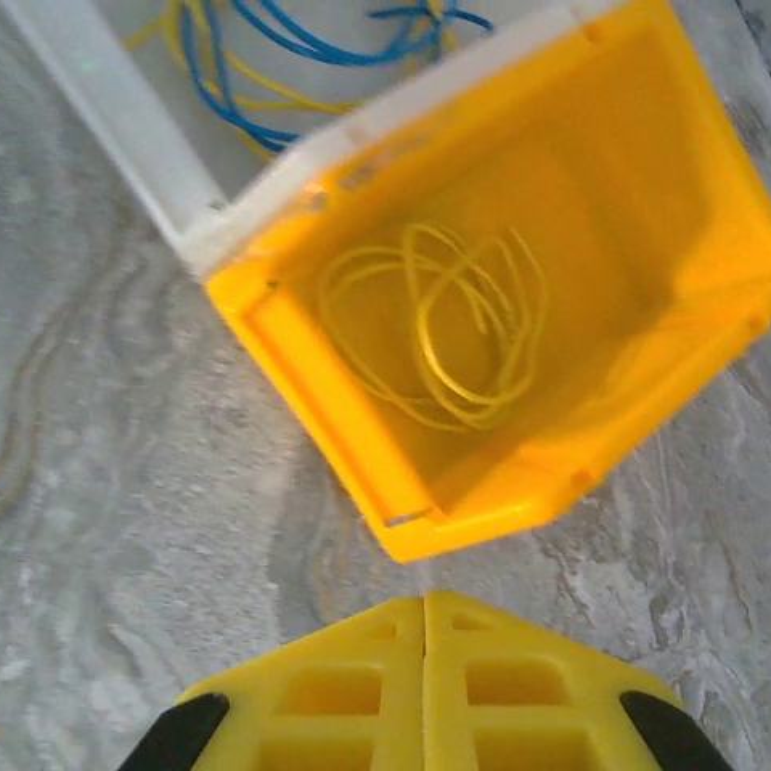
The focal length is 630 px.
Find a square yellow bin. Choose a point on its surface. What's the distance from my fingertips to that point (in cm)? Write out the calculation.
Where the fingertips would meet: at (425, 623), depth ≈ 9.3 cm
Square yellow bin: at (538, 241), depth ≈ 27.6 cm
Ahead = object depth − fingertip depth = 27.6 − 9.3 = 18.3 cm
Right of the fingertips ≈ 5.2 cm
Down from the fingertips ≈ -9.9 cm
Total distance = √(ahead² + right² + down²) = √(18.3² + 5.2² + (-9.9)²) = 21.4 cm
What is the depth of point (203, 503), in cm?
23.5
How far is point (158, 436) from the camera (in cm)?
23.1
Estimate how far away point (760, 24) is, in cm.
34.6
